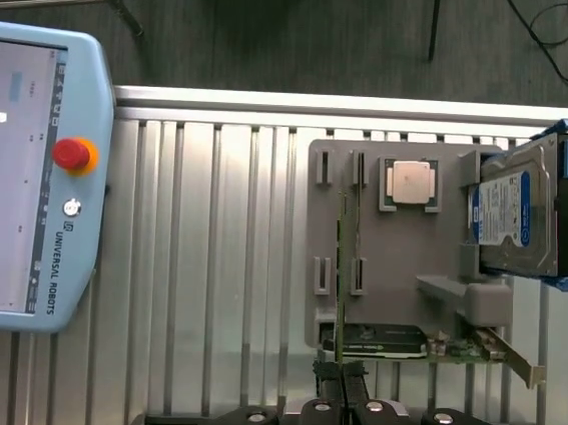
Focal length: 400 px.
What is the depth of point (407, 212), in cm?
41.4
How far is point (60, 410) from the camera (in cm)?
40.1
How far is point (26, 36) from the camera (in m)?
0.383
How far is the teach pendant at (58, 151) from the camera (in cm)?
39.2
